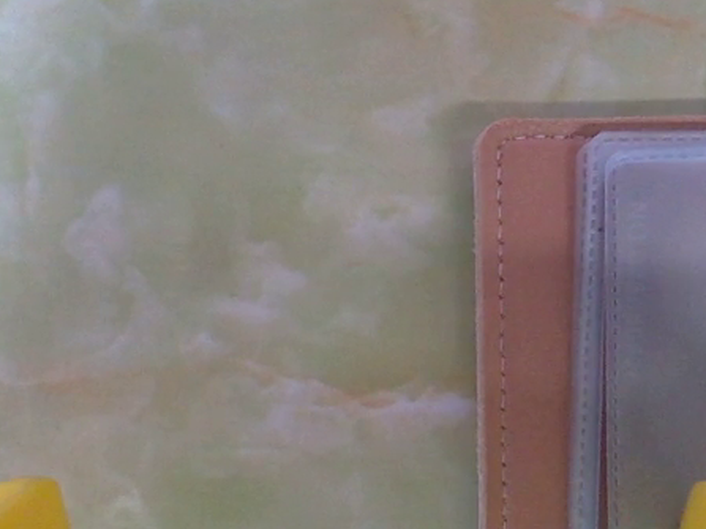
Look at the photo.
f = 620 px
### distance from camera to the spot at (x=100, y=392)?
Measured from the camera, the spot at (x=100, y=392) is 108 millimetres away.

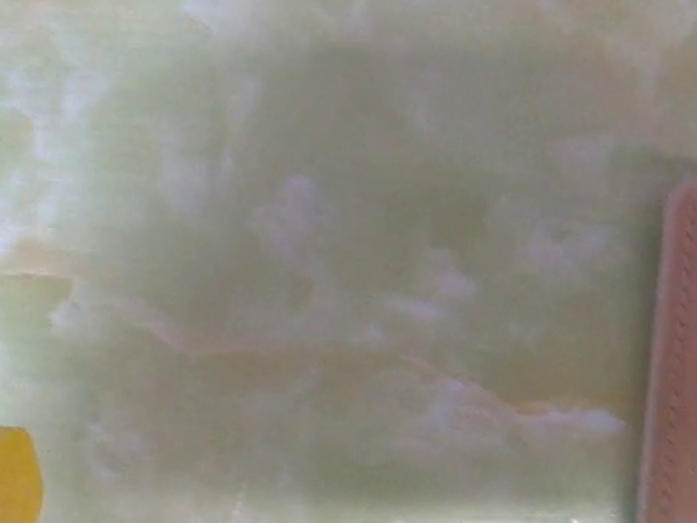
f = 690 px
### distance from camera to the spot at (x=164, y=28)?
Measured from the camera, the spot at (x=164, y=28) is 125 millimetres away.

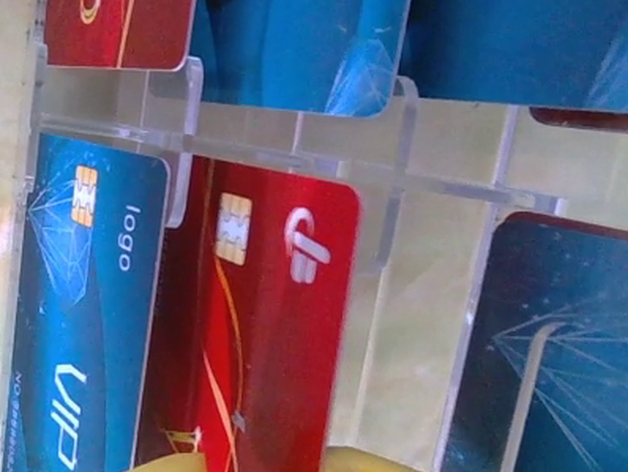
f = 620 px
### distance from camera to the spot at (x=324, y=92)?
Measured from the camera, the spot at (x=324, y=92) is 93 millimetres away.

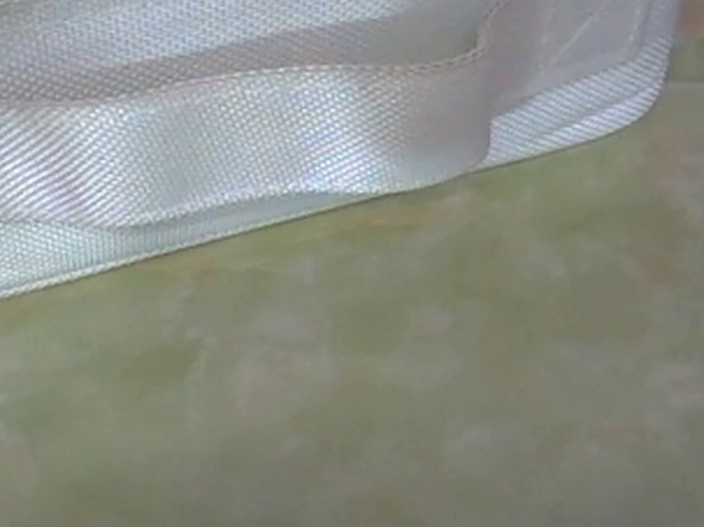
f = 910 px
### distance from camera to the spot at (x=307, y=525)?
Measured from the camera, the spot at (x=307, y=525) is 176 millimetres away.

